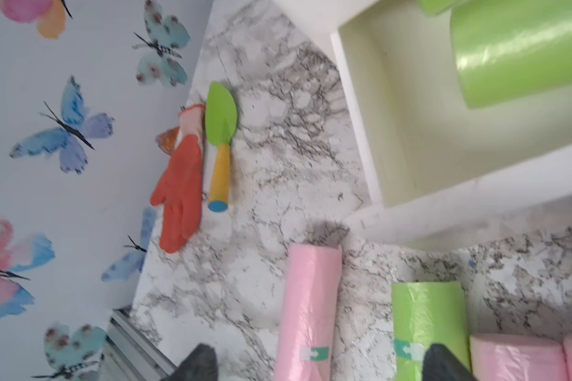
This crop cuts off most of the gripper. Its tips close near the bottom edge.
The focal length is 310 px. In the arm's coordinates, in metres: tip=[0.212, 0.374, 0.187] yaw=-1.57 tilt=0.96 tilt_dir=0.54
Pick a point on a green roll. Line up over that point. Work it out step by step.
Green roll: pixel (430, 321)
Spot straight below the gripper: (438, 330)
Error right in the picture ≈ -0.004 m
Error up in the picture ≈ 0.005 m
Picture right, in the arm's axes = (cos(yaw), sin(yaw)) = (cos(-1.57), sin(-1.57)) = (0.001, -1.000)
Picture up, in the arm's axes = (-sin(yaw), cos(yaw)) = (1.000, 0.001)
Move = error right * picture right + error up * picture up = -0.004 * (0.001, -1.000) + 0.005 * (1.000, 0.001) = (0.005, 0.004) m
Goal = tip + move = (0.212, 0.374) + (0.005, 0.004) = (0.217, 0.378) m
Distance to move = sqrt(0.005^2 + 0.004^2) = 0.006 m
Lined up already (within 0.02 m)? 0.006 < 0.02, so yes
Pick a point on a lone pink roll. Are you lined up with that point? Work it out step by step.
Lone pink roll: pixel (305, 330)
Spot straight below the gripper: (438, 330)
Error right in the picture ≈ -0.109 m
Error up in the picture ≈ -0.007 m
Picture right, in the arm's axes = (cos(yaw), sin(yaw)) = (cos(-1.57), sin(-1.57)) = (0.001, -1.000)
Picture up, in the arm's axes = (-sin(yaw), cos(yaw)) = (1.000, 0.001)
Move = error right * picture right + error up * picture up = -0.109 * (0.001, -1.000) + (-0.007) * (1.000, 0.001) = (-0.007, 0.109) m
Goal = tip + move = (0.212, 0.374) + (-0.007, 0.109) = (0.205, 0.483) m
Distance to move = sqrt((-0.007)^2 + 0.109^2) = 0.109 m
Lined up (within 0.02 m)? 0.109 >= 0.02, so no
